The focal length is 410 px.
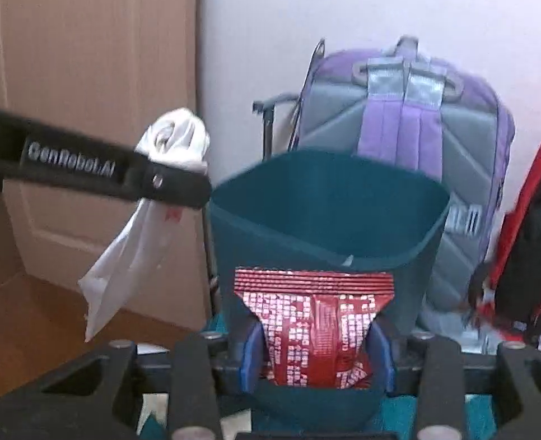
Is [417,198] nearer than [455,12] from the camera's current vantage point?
Yes

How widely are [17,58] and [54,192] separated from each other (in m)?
0.406

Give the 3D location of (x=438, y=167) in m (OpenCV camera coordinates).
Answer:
(0.215, -0.068, 0.505)

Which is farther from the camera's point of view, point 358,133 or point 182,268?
point 182,268

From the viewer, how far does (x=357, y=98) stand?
1.818ft

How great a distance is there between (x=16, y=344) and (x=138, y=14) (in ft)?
3.309

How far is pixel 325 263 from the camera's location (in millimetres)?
326

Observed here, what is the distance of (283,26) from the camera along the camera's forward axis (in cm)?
76.0

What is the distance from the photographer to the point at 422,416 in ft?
0.199

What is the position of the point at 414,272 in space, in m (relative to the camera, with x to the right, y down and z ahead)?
(0.126, 0.047, 0.349)

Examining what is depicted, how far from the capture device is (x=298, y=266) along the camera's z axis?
0.348 metres

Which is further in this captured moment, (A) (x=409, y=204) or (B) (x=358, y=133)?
(B) (x=358, y=133)

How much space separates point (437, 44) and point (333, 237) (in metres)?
0.374

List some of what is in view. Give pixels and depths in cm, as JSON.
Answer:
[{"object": "purple backpack", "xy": [399, 118], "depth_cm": 52.3}, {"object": "tissue", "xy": [173, 144], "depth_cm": 20.4}, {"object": "red snack wrapper", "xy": [313, 326], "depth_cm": 12.1}, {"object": "wooden door", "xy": [85, 62], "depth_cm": 87.3}]

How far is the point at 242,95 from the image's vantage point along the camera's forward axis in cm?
87.7

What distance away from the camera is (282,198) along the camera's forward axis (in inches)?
21.56

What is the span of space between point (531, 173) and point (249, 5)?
625mm

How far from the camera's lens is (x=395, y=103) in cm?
52.0
